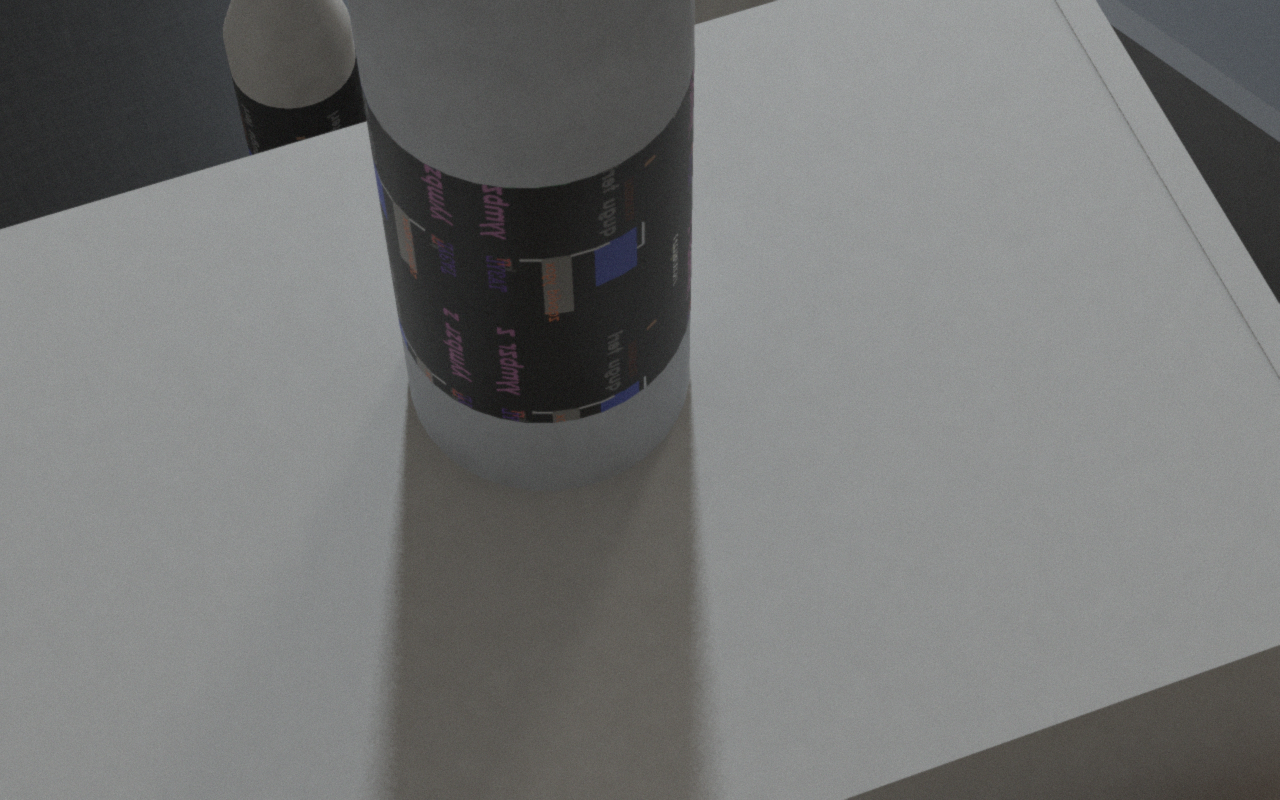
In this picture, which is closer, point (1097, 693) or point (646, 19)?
point (646, 19)

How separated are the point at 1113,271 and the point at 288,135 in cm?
52.5

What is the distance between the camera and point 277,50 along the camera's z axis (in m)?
1.184

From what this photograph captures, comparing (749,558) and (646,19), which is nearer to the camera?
(646,19)

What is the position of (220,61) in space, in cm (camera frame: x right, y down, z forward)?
(-22.4, -18.1, 137.5)

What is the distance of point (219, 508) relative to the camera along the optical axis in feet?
2.561

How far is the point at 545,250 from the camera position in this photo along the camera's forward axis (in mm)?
674

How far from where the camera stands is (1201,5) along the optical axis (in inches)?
54.56

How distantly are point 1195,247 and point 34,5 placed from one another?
780 millimetres

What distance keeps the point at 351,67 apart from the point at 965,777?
1.935 feet

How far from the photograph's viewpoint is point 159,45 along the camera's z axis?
4.533 ft

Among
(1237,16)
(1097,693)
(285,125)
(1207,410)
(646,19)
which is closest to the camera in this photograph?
(646,19)

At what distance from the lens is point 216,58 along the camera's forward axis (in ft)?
4.516

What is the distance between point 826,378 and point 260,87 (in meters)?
0.485

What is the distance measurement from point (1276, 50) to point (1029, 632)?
27.58 inches

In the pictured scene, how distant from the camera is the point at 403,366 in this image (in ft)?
2.647

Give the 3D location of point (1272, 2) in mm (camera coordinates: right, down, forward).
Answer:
(341, -214, 1387)

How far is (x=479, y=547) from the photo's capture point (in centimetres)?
77.3

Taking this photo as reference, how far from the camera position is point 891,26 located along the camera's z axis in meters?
0.877

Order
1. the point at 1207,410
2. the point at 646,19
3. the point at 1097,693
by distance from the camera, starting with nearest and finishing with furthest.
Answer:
the point at 646,19 < the point at 1097,693 < the point at 1207,410

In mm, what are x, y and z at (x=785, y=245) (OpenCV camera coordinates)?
(47, -50, 830)

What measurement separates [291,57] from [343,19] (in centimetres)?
3.4

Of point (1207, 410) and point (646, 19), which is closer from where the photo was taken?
point (646, 19)
